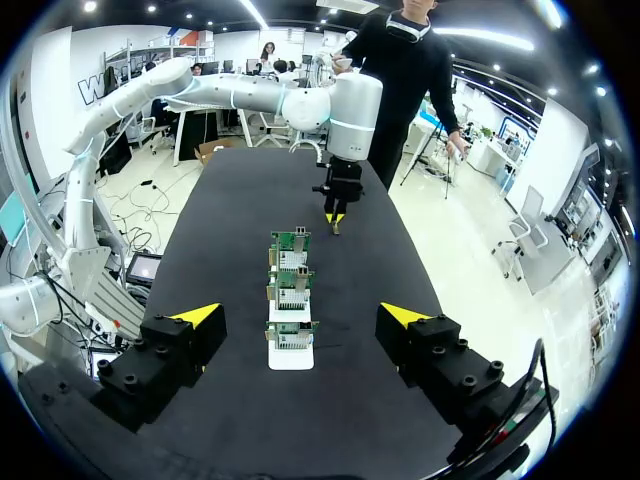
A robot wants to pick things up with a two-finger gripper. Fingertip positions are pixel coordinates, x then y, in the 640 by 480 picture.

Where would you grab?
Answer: [[266, 327], [321, 328]]

